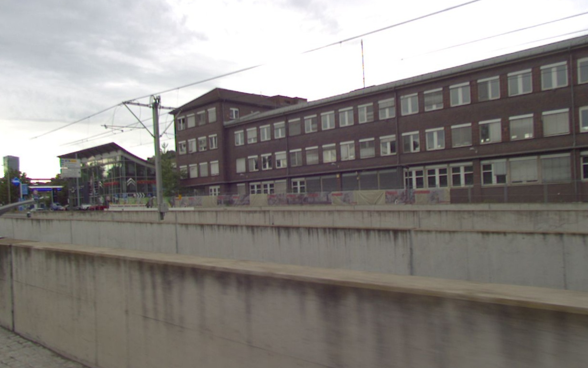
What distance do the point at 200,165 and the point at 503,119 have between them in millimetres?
43862

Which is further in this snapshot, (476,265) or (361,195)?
(361,195)

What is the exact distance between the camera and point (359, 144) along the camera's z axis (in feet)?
178

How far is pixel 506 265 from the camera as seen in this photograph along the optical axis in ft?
35.2

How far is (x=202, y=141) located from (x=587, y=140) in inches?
1954

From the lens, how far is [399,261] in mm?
12444

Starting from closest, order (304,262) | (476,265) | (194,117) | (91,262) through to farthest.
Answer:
1. (476,265)
2. (304,262)
3. (91,262)
4. (194,117)

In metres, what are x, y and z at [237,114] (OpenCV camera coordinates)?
(-8.63, -10.22, 71.90)

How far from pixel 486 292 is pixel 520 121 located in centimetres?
3623

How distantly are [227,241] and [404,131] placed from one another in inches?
1456

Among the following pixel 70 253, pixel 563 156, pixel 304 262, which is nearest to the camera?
pixel 304 262

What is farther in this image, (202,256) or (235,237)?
(202,256)

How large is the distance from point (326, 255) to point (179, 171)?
65.2 m

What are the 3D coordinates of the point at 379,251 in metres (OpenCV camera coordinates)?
(2.28, 1.76, 12.85)

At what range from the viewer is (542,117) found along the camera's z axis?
4167 centimetres

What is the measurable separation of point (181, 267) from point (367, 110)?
126 feet

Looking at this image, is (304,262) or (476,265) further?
(304,262)

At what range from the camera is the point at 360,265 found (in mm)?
13225

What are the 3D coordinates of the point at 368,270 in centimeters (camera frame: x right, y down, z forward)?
(203, 230, 1306)

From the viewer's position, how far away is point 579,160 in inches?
1561

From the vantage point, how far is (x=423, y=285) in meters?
12.0

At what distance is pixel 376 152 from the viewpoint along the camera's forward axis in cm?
5258

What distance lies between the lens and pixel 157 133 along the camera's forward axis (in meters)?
28.0
